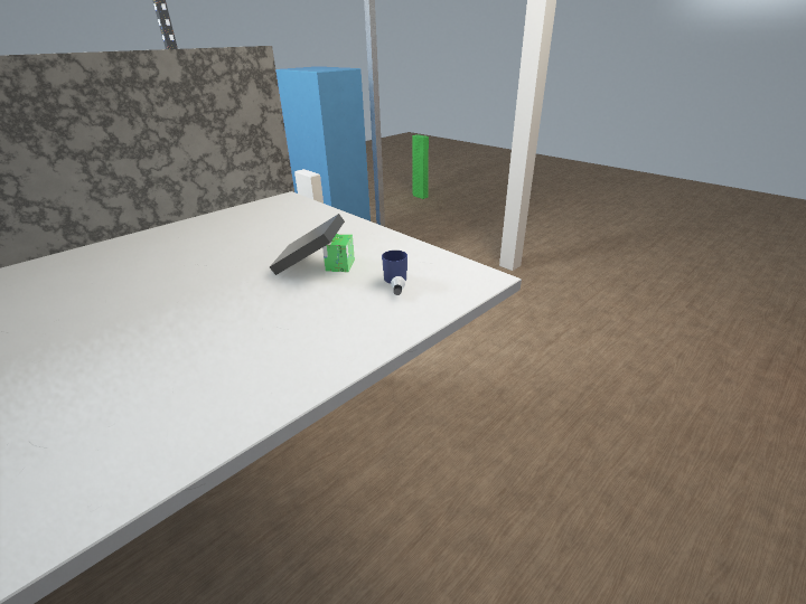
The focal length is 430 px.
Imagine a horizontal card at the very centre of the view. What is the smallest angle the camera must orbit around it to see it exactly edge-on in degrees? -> about 32 degrees
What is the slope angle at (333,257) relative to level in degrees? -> about 90 degrees
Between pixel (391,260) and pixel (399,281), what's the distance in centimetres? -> about 8.6 centimetres
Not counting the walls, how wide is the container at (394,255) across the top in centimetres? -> about 5.3 centimetres
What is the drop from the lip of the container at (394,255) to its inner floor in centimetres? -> about 5.2 centimetres
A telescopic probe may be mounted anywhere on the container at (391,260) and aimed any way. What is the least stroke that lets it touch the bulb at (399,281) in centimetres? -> about 0.9 centimetres
